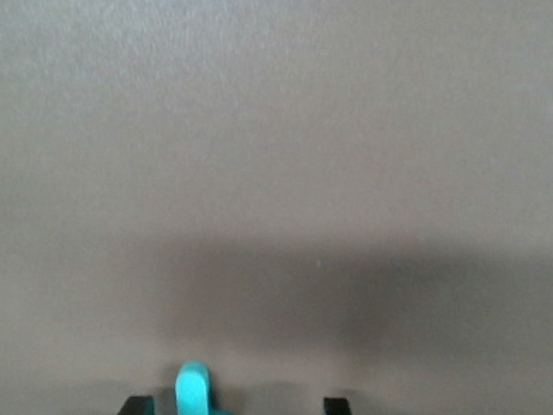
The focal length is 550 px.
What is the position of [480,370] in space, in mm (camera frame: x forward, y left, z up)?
(166, -63, -50)

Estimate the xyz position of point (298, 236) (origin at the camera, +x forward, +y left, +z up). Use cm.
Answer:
(16.0, -0.6, -0.9)

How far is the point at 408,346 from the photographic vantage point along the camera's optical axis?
16.5 cm

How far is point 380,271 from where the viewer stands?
16.2cm

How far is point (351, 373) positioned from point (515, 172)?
0.252 feet

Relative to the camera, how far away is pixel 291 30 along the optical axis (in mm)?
154

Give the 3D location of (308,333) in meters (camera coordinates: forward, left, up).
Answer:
(0.164, -0.010, -0.038)

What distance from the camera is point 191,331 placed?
0.535ft

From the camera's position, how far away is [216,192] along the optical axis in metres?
0.159

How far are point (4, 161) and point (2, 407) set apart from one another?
7.5 cm

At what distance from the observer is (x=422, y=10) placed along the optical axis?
0.154 m

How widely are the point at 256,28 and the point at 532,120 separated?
8.3 centimetres

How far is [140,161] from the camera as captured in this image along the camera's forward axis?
15.7 centimetres

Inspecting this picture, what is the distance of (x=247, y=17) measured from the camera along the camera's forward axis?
15.4 centimetres

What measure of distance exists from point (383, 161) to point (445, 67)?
0.104ft

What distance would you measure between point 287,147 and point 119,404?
0.094m

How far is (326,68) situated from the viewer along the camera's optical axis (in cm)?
15.5

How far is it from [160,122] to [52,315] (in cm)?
6.6
